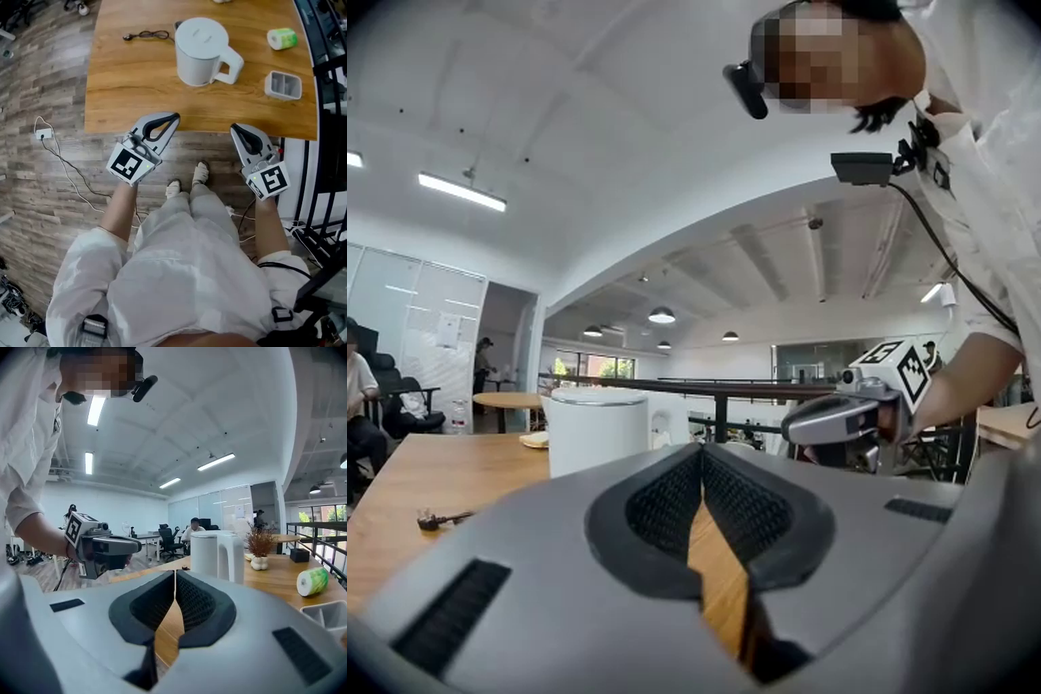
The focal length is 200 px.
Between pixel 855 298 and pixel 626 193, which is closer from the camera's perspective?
pixel 626 193

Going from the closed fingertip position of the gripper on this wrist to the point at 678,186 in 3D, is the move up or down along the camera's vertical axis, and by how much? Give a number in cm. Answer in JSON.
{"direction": "up", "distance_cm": 160.0}

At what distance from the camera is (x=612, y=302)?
6.172 meters

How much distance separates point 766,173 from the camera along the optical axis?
3.768 feet

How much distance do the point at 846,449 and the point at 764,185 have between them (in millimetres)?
1600

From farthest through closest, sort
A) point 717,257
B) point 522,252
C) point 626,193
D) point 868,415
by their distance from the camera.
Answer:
point 717,257, point 522,252, point 626,193, point 868,415

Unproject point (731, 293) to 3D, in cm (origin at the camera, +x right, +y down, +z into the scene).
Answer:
(116.2, -167.3, 617.8)

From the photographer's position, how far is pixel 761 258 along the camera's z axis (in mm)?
4377

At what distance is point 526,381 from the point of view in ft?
9.476

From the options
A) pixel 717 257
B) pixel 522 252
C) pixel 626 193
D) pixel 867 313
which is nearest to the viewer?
pixel 626 193

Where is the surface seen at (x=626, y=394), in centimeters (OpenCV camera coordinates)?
(-9.2, 6.4, 26.9)

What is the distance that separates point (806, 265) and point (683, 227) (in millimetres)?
4212

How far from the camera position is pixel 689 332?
298.20 inches

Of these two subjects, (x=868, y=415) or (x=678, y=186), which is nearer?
(x=868, y=415)

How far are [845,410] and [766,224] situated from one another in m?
4.012

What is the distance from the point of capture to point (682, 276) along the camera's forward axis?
4.876 metres

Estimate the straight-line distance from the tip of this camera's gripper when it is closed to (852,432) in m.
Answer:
0.155

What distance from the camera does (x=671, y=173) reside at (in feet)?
5.777

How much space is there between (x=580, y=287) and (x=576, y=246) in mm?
979

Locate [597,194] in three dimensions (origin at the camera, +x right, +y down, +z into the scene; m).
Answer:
(-1.532, -2.399, 2.584)

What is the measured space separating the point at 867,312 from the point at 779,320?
2920 mm

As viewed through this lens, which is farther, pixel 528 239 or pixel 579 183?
pixel 528 239

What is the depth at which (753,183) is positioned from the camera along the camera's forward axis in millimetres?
1200

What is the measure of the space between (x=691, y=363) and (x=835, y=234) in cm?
571.4

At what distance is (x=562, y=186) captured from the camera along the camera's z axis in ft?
7.570

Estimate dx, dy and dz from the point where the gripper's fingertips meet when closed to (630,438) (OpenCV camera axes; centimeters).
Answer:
(-8.8, 6.2, 12.4)

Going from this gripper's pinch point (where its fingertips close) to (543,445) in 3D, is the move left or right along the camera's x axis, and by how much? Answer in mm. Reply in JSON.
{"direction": "left", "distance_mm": 528}
